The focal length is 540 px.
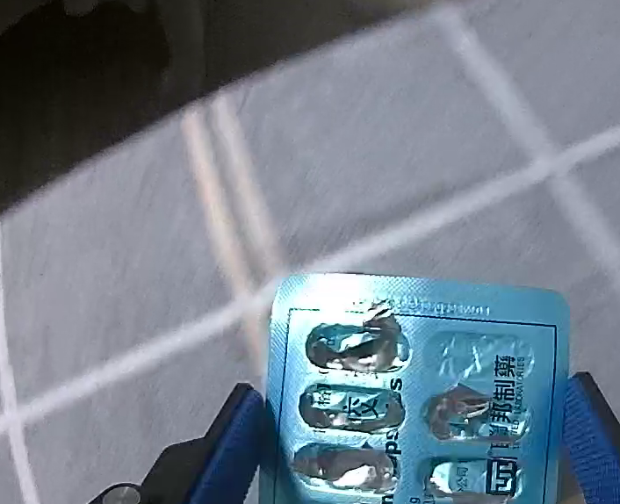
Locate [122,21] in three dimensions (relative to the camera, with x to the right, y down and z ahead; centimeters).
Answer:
(-27.1, -31.1, 67.1)

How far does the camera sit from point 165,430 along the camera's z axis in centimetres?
18.5

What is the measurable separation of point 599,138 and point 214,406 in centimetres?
18.5

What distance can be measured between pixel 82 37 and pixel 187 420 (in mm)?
670

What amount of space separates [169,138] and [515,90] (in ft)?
0.512

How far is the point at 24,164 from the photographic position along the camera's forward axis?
0.586 meters

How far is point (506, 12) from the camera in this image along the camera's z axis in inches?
9.36

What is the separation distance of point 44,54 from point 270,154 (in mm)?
634

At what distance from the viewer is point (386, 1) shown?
59.5 cm

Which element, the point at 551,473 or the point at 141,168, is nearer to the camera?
the point at 551,473

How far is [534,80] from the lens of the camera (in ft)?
0.713

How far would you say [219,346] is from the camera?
195 millimetres

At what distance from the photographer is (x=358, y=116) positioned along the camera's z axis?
22.6cm

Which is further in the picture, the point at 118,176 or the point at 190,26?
the point at 190,26

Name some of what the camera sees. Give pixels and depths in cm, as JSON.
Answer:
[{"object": "grey checked rug", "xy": [82, 306], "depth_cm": 21.3}, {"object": "emptied blue pill sheet", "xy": [411, 482], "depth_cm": 10.4}]

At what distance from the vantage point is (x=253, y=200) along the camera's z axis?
0.218 meters

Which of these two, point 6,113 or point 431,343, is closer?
point 431,343

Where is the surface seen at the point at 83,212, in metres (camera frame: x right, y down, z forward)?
(-0.104, -0.018, 0.232)
